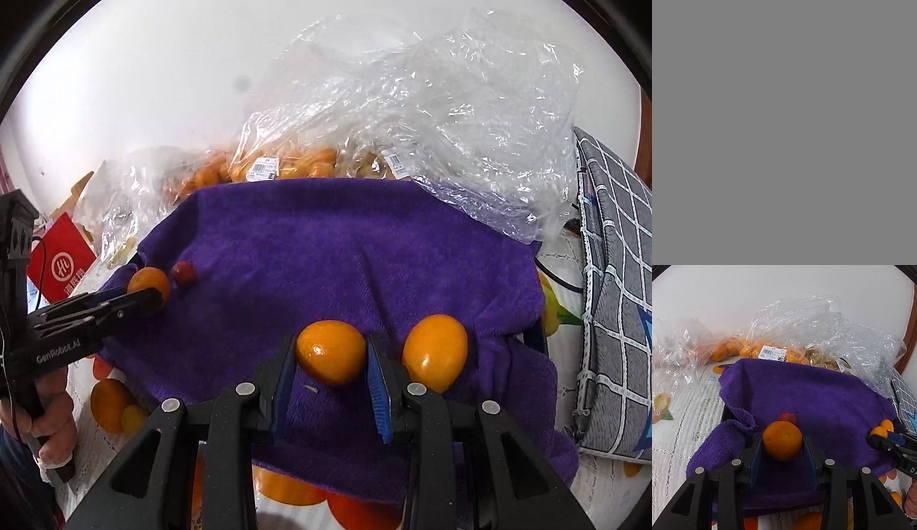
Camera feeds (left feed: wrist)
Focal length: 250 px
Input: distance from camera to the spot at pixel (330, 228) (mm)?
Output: 214 mm.
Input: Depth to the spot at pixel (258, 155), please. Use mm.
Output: 312 mm.
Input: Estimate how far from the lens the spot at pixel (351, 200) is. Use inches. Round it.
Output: 8 in.
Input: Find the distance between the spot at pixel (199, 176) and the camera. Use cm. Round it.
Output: 33 cm.
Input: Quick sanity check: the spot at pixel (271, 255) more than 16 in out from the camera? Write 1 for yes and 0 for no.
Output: 0
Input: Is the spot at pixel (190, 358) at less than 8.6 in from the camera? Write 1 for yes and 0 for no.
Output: 1
